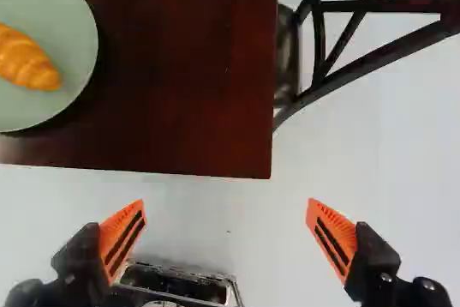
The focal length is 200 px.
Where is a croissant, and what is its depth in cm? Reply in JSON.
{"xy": [20, 57], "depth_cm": 26.4}
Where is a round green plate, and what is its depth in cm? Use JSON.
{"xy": [72, 40], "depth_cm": 30.2}
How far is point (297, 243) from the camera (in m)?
1.056
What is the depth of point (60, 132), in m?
0.303
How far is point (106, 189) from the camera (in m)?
0.945
